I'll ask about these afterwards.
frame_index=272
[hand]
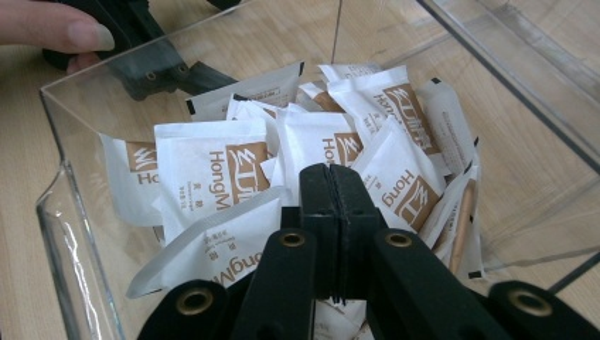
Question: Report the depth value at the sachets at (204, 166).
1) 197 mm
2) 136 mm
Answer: 2)

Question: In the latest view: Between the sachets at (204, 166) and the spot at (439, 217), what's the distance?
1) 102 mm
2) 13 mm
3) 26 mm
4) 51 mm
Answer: 1)

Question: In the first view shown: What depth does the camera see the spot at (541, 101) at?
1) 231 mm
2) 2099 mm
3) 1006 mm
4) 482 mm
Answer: 1)

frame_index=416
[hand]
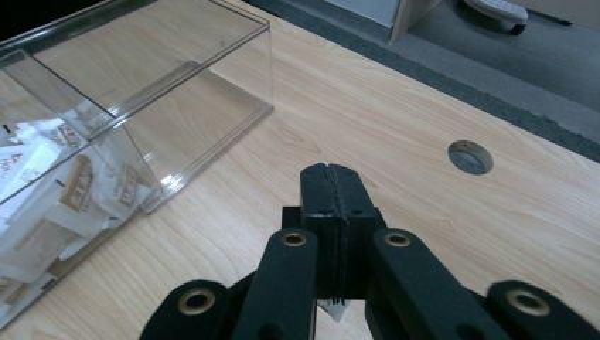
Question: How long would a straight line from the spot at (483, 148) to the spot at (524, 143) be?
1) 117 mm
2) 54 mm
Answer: 2)

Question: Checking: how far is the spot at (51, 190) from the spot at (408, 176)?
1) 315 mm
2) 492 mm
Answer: 1)

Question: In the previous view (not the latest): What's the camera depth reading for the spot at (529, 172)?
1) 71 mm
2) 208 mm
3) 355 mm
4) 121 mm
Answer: 2)

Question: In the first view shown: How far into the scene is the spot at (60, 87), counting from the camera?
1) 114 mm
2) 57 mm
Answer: 1)

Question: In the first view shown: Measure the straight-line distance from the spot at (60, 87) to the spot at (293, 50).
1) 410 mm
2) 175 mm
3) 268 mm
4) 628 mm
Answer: 2)

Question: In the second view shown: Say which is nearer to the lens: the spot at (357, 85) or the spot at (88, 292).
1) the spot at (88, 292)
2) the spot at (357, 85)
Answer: 1)

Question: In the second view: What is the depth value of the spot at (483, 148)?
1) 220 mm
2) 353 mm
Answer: 2)

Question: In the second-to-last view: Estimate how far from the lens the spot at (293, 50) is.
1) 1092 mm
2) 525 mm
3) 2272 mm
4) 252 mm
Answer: 4)

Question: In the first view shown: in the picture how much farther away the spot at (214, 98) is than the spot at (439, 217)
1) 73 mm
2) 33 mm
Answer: 2)

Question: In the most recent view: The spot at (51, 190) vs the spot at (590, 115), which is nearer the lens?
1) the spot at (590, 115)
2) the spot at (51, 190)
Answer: 2)

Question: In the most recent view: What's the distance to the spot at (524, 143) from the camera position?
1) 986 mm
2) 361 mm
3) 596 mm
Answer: 2)

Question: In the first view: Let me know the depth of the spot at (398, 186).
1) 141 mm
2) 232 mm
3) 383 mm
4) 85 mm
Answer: 1)

